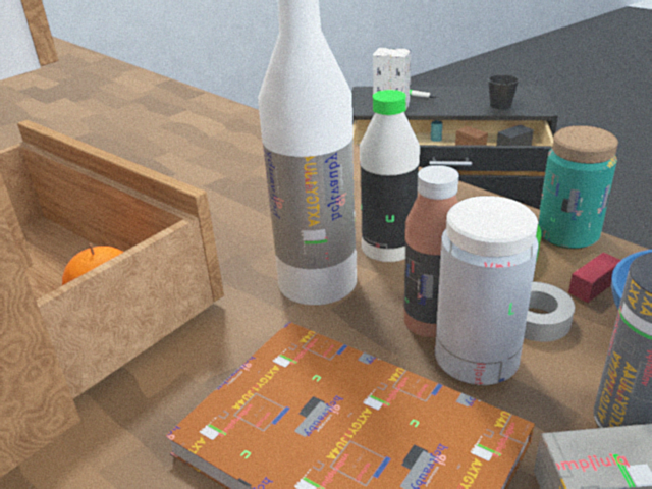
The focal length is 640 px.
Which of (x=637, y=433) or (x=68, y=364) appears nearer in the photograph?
(x=637, y=433)

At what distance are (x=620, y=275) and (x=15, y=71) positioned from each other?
1.592 feet

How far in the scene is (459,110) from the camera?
74.21 inches

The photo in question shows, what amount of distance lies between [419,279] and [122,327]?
0.24 m

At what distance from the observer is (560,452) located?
395 millimetres

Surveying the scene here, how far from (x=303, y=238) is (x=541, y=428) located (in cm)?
24.0

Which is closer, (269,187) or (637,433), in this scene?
(637,433)

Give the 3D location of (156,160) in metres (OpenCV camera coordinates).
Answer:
(-0.230, -0.114, 0.871)

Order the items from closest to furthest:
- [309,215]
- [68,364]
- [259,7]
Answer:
[68,364] < [309,215] < [259,7]

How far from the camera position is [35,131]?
2.178ft

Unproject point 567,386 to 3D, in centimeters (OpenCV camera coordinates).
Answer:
(18.5, 10.9, 49.2)

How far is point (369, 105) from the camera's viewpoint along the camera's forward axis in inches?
76.96

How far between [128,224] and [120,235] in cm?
2.8

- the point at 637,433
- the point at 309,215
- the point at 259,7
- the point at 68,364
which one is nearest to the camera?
the point at 637,433

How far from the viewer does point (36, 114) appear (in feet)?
3.42

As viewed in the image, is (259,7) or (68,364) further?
(259,7)

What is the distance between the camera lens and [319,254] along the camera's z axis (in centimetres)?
56.1

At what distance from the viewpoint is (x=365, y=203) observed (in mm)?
623

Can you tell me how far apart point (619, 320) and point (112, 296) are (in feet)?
1.19

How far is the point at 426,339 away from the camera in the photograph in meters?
0.54

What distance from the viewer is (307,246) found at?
556mm

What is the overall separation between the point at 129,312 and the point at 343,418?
19.2cm

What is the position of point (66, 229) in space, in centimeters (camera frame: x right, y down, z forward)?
(-28.5, -1.6, 70.5)
